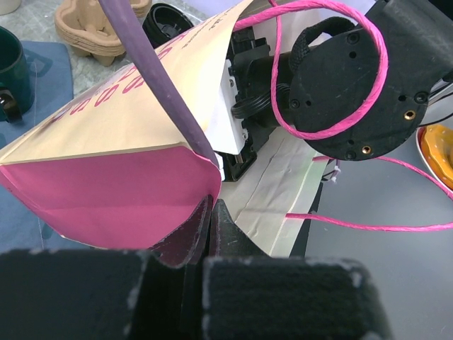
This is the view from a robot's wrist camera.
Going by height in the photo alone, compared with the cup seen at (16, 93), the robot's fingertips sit lower.
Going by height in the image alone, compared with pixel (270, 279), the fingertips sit higher.
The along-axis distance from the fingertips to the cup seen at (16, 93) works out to 8.0 in.
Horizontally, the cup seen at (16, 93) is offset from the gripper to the left.
